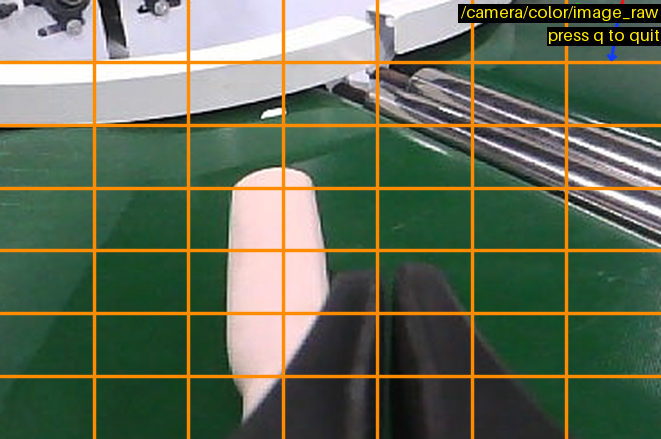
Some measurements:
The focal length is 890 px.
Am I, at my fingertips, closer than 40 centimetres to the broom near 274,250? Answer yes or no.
Yes.
